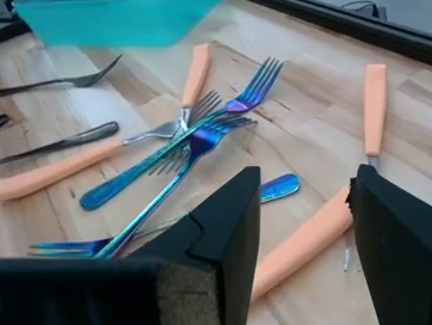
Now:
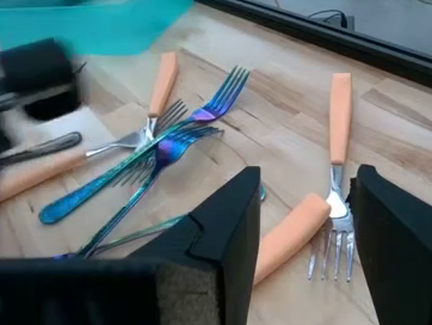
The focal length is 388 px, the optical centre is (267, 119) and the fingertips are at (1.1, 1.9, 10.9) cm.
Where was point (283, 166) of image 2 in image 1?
[317, 158]
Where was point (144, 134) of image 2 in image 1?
[179, 124]
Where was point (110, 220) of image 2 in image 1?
[148, 207]
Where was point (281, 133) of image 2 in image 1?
[315, 124]
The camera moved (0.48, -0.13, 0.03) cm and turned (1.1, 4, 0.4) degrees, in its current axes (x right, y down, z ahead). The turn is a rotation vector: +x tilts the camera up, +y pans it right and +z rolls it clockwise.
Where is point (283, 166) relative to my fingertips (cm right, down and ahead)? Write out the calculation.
In image 1: (317, 158)
Lens distortion: small
With the camera's turn undone = (317, 158) rotated by (-1.1, -4, -0.4) degrees = (290, 165)
Parallax in x = 290 - 283 = 7 px, too small to triangulate
Depth ≈ 28.9 cm
Right of the camera = (x - centre x) * depth / focal length = (283 - 267) * 28.9 / 388 = 1.2 cm
Down from the camera = (y - centre y) * depth / focal length = (166 - 119) * 28.9 / 388 = 3.5 cm
From the fingertips = (right, down, depth) - fingertips = (1.2, 3.5, 28.9) - (1.1, 1.9, 10.9) = (0.1, 1.6, 18.0) cm
Would closing now pinch that exact spot? no
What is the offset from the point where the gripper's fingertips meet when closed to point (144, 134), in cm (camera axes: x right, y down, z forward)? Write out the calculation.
In image 1: (179, 124)
Lens distortion: small
With the camera's turn undone = (179, 124) rotated by (-1.1, -4, -0.4) degrees = (150, 132)
Parallax in x = 150 - 144 = 6 px, too small to triangulate
Depth ≈ 34.1 cm
Right of the camera = (x - centre x) * depth / focal length = (144 - 267) * 34.1 / 388 = -10.8 cm
Down from the camera = (y - centre y) * depth / focal length = (134 - 119) * 34.1 / 388 = 1.3 cm
From the fingertips = (right, down, depth) - fingertips = (-10.8, 1.3, 34.1) - (1.1, 1.9, 10.9) = (-11.9, -0.6, 23.2) cm
Would closing now pinch that exact spot? no
